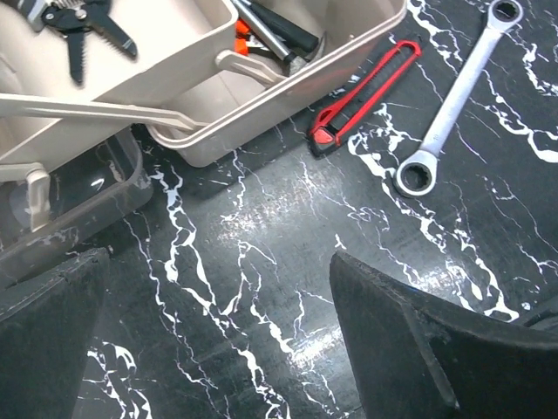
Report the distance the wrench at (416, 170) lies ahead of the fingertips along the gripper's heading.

18.0 cm

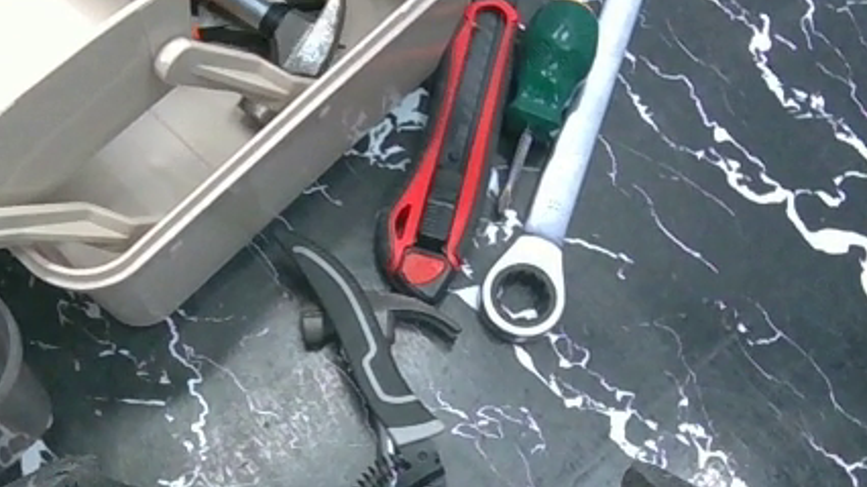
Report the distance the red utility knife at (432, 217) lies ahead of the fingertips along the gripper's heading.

20.2 cm

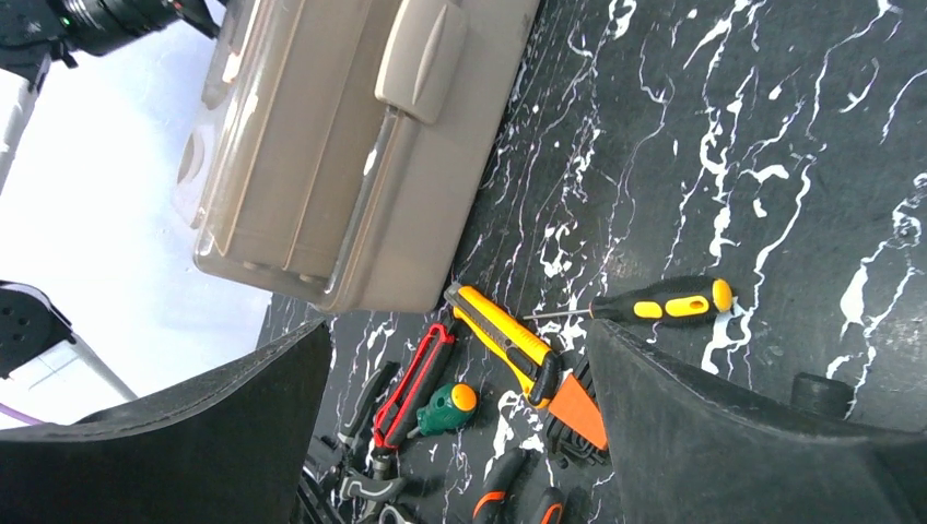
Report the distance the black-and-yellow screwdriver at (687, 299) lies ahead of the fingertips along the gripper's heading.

6.7 cm

